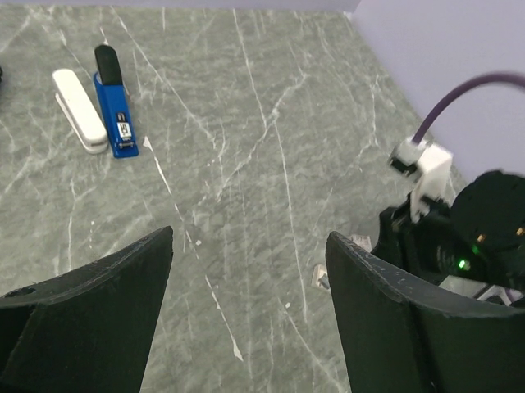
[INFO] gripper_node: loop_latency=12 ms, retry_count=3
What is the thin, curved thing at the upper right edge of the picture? A purple cable
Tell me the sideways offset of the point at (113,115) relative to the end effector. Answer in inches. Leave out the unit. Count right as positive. -7.4
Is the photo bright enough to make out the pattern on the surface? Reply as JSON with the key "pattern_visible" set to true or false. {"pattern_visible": true}
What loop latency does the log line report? 12 ms
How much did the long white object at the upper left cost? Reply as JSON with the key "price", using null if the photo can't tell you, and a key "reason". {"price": null, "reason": "The photo does not show what it cost."}
